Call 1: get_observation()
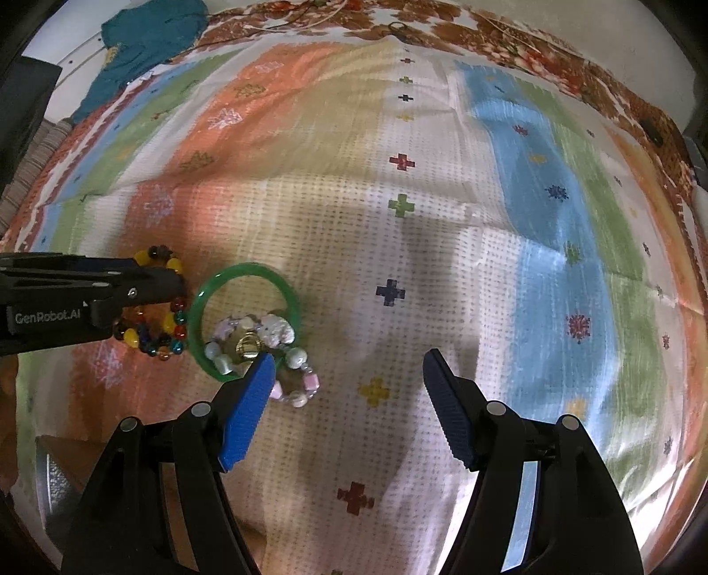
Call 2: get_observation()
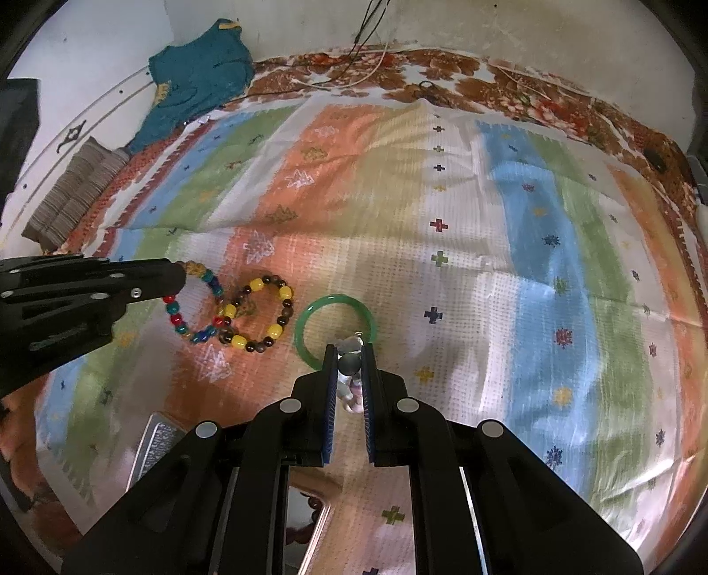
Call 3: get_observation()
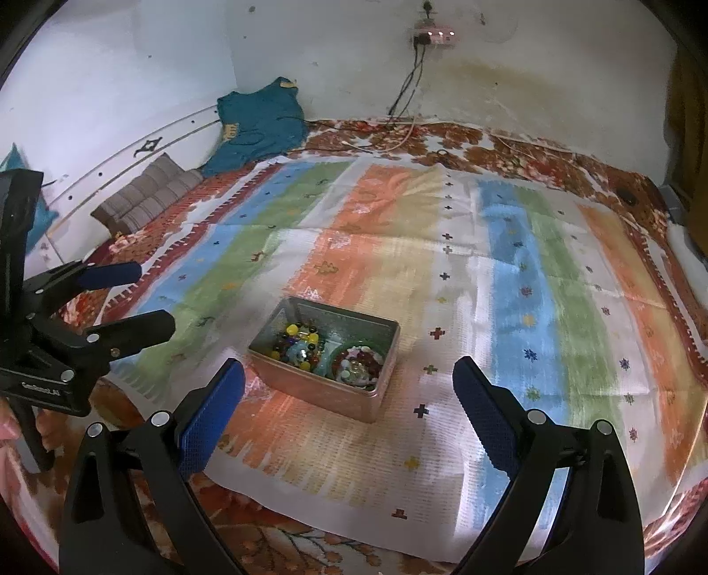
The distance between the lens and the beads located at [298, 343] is thirty-three centimetres.
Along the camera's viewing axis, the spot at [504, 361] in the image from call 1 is fourteen centimetres out.
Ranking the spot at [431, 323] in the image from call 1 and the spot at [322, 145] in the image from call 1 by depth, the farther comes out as the spot at [322, 145] in the image from call 1.
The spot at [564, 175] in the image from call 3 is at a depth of sixty-seven centimetres.
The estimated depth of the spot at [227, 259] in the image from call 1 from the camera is seventeen centimetres.
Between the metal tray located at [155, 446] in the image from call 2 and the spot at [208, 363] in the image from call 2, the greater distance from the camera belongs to the spot at [208, 363] in the image from call 2.
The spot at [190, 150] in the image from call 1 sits twenty-one centimetres from the camera.
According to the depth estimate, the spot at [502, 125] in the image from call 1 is twenty-three centimetres from the camera.
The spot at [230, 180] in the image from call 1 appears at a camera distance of seventeen centimetres.
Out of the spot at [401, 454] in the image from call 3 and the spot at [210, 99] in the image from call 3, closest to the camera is the spot at [401, 454] in the image from call 3.
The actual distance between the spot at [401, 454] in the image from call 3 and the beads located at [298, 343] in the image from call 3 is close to eighteen centimetres.
